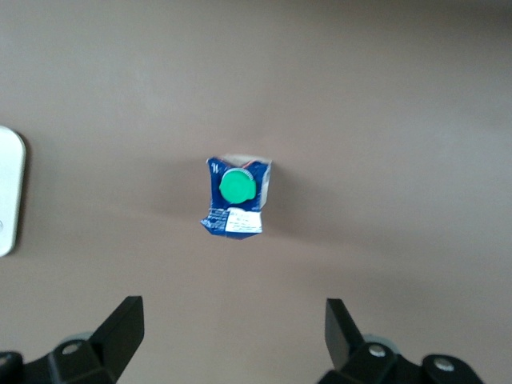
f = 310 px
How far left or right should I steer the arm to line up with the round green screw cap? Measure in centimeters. left by 0.8
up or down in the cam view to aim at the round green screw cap up
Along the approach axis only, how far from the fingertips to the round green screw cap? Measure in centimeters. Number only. 14.3
